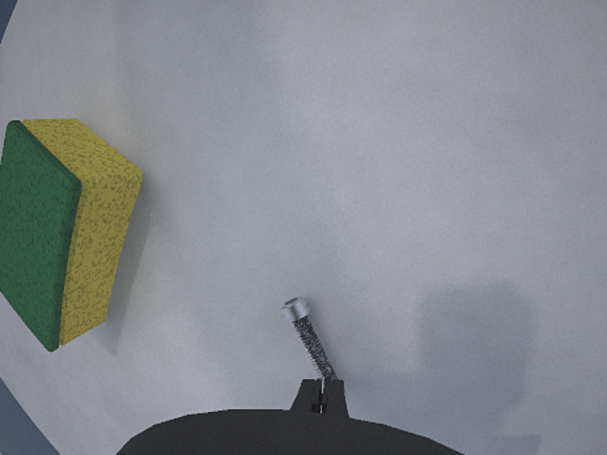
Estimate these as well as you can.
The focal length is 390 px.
camera range to the bolt seen at (308, 335): 0.13 m
distance the sponge seen at (60, 225) to the bolt seen at (308, 335): 0.09 m
depth at the sponge seen at (60, 225): 0.12 m
point-to-point distance pixel (389, 392)–pixel (109, 260): 0.13 m
pixel (438, 348) camera depth: 0.12 m
